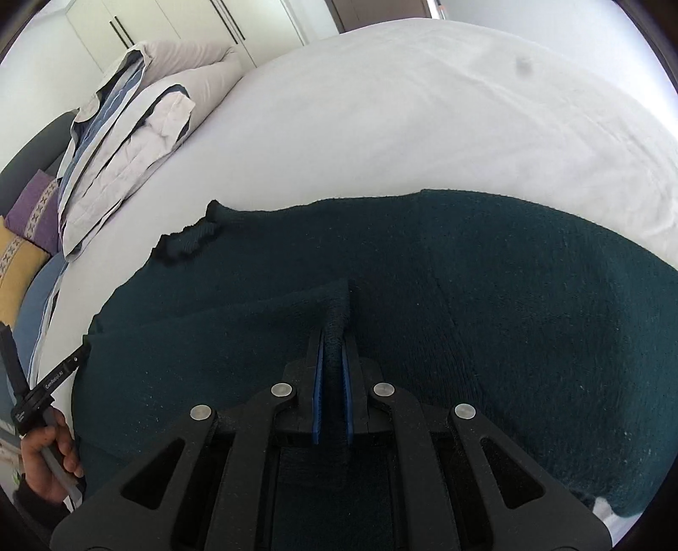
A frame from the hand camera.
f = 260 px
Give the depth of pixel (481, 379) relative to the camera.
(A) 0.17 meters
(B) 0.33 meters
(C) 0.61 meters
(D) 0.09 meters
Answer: (D)
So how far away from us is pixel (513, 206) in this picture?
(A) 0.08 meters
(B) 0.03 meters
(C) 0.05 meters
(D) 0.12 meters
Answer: (D)
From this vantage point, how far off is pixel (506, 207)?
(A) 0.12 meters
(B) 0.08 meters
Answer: (A)
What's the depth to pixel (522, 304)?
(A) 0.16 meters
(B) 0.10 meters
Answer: (B)
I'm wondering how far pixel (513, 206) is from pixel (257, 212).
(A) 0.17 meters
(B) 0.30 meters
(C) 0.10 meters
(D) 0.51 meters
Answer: (A)
